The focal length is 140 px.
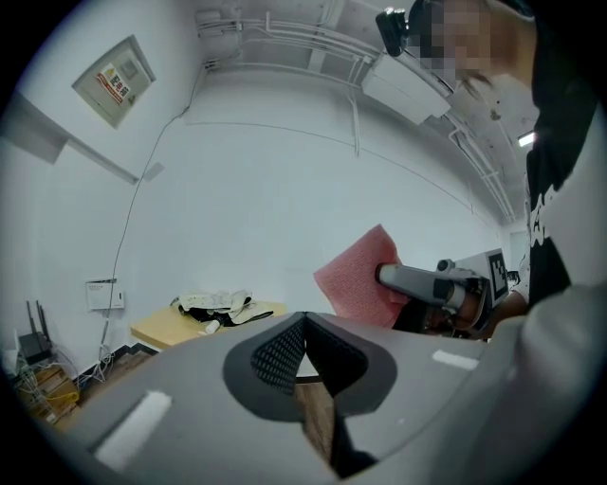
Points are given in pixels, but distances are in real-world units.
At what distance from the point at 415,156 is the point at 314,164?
141.9 cm

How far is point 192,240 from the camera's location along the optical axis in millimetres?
855

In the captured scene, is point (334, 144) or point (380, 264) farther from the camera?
point (334, 144)

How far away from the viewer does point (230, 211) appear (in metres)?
0.927

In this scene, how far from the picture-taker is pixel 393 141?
1310 mm

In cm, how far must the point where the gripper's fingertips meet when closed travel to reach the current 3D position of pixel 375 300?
8.8

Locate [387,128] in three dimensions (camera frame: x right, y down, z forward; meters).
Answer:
(1.022, -1.399, 1.331)

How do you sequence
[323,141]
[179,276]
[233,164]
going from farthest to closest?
[323,141] > [233,164] > [179,276]

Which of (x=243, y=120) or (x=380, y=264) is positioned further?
(x=243, y=120)

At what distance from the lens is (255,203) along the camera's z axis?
965 millimetres

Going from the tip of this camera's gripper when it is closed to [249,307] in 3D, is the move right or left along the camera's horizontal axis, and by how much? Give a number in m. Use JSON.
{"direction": "left", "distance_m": 0.255}

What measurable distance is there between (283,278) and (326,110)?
1.704 m

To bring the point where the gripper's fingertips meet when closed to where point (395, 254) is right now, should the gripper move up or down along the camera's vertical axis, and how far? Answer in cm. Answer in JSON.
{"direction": "up", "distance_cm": 3.9}

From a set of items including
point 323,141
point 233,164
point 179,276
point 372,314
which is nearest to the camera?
point 372,314

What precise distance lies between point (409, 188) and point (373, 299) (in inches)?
64.46

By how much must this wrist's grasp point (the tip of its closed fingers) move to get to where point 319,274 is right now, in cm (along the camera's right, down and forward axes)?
(1.0, -1.4, 6.1)

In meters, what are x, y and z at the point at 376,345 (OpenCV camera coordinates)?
(0.033, 0.048, 0.054)

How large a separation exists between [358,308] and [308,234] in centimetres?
86.6

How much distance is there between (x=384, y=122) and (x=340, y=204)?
1.431 meters

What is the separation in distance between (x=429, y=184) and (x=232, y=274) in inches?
89.20

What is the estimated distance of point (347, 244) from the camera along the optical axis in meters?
1.057

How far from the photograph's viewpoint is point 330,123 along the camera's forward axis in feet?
3.817

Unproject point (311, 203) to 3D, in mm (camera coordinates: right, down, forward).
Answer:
(54, -288, 1040)

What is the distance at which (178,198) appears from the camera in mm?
856

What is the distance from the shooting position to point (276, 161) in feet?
3.364

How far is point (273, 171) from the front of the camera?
1012mm
